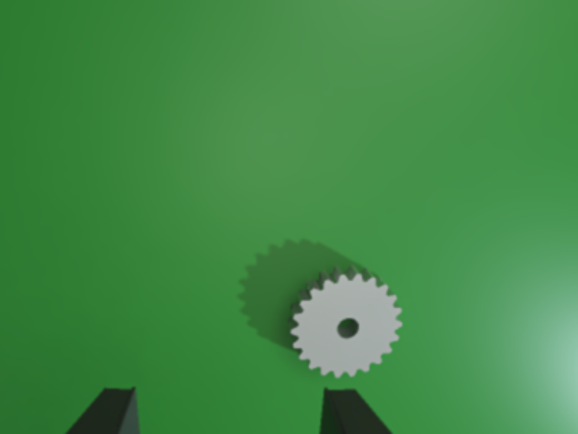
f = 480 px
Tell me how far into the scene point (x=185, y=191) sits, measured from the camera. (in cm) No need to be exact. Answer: 21 cm
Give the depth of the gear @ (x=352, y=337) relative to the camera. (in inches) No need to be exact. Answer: 9 in
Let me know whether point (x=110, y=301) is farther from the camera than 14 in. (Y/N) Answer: N
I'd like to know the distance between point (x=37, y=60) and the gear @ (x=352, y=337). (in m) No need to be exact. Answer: 0.19 m
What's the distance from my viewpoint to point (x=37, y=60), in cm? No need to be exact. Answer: 19 cm
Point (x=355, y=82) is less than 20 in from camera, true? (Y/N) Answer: Y
